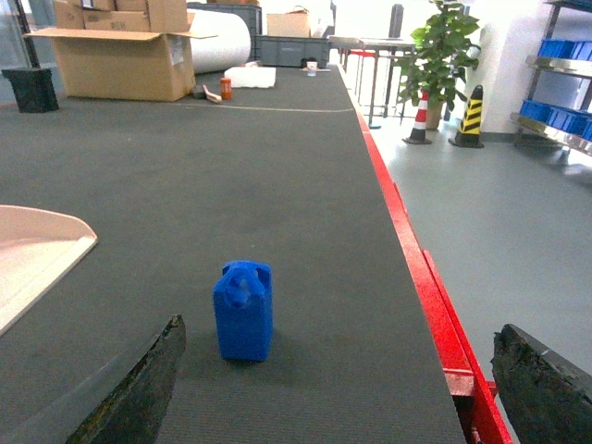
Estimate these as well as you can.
**Which object has the greater depth, the surface at (x=544, y=395) or the surface at (x=112, y=175)?**
surface at (x=112, y=175)

**Which is at less depth: the surface at (x=217, y=216) or the surface at (x=42, y=80)?**
surface at (x=217, y=216)

**Which one is closer up, the surface at (x=339, y=396) or the surface at (x=389, y=236)?**
surface at (x=339, y=396)

**What's the camera's distance to the surface at (x=123, y=135)? Give it in centimeters.**
102.4

**Tell me how far it is between the surface at (x=123, y=135) and the surface at (x=544, y=395). Give it in centimeters.**
113.4

